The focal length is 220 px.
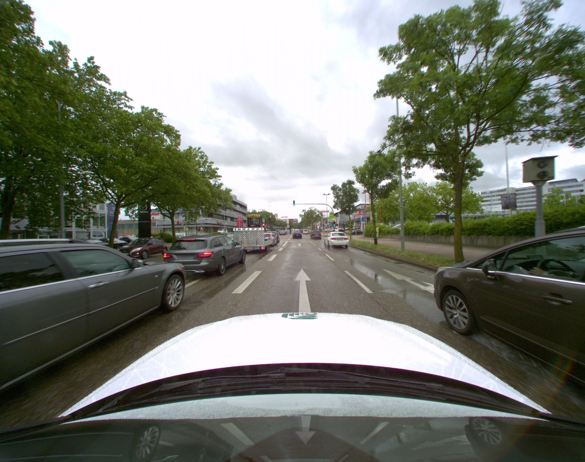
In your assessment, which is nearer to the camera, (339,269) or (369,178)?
(339,269)

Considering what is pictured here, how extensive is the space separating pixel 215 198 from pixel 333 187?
48.9 feet

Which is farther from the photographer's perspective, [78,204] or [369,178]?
[78,204]

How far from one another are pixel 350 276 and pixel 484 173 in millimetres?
8450

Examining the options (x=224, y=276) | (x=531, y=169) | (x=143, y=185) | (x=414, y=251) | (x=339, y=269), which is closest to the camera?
(x=531, y=169)

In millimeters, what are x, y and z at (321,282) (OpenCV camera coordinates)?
(757, 1547, 6528)

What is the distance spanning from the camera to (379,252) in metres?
13.7

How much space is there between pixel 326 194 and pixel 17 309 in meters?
54.2

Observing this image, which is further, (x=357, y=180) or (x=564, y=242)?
(x=357, y=180)

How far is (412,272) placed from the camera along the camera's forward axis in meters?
7.85

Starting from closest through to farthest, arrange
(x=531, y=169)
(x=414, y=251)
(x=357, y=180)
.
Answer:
1. (x=531, y=169)
2. (x=414, y=251)
3. (x=357, y=180)

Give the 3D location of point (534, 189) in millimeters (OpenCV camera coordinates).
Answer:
(5920, -990, 5453)

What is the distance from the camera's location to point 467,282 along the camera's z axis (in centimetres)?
303

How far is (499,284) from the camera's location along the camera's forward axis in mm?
2537

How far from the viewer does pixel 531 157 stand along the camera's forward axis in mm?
5371

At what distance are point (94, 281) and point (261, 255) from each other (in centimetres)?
1222

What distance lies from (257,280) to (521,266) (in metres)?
5.96

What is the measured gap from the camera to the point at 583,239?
1.92m

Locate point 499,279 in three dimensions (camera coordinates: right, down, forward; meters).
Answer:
(2.35, 0.58, 2.54)

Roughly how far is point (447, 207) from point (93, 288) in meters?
60.6

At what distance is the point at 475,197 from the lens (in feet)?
155

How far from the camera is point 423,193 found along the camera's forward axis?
45950mm

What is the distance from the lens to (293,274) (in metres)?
7.80
